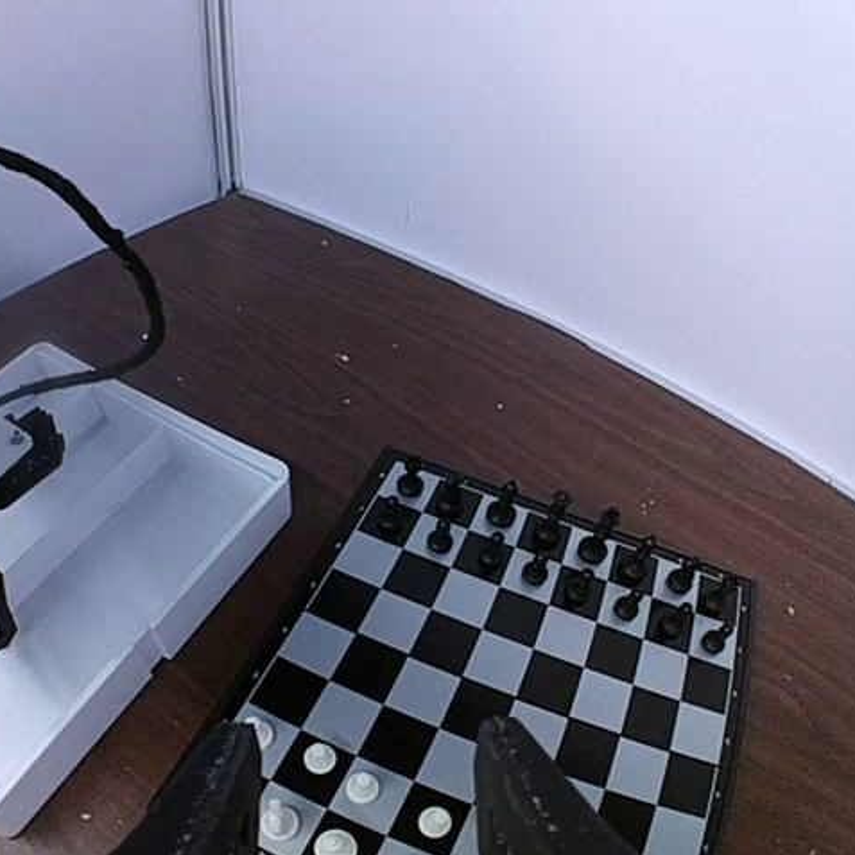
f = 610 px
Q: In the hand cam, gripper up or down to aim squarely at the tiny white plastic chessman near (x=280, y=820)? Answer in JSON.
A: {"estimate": "down"}
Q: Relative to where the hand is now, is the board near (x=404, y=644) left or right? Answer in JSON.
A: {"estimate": "right"}
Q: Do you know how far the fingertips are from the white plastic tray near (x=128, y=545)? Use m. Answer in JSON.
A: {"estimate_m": 0.320}
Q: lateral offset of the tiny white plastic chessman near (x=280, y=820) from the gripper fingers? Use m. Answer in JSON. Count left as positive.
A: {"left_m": 0.038}
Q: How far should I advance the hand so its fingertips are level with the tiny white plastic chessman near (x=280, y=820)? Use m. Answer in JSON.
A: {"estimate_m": 0.085}
